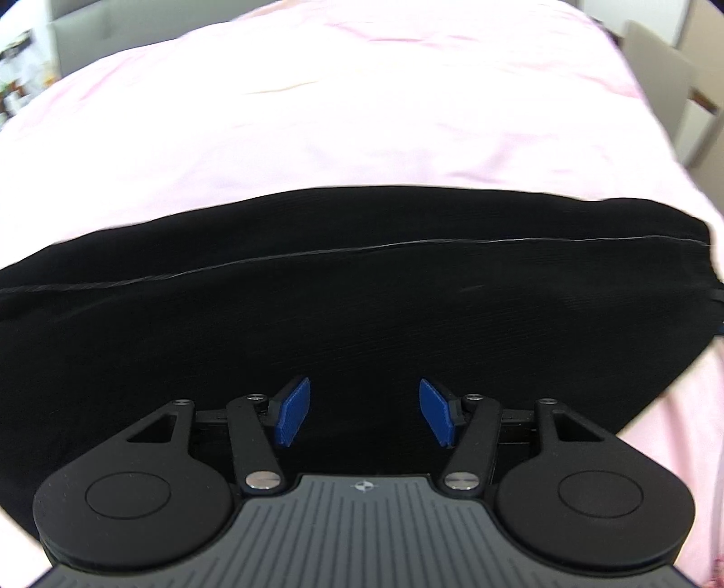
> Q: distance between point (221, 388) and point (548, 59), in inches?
It's about 35.0 inches.
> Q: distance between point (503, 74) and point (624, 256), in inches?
It's about 17.8 inches.
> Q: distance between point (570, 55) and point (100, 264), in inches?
It's about 40.1 inches.
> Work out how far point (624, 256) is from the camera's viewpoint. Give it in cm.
Roughly 27.6 centimetres from the viewpoint.
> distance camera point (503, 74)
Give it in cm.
The camera is 49.5 centimetres from point (503, 74).
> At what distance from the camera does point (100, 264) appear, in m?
The camera is 0.237 metres from point (100, 264).
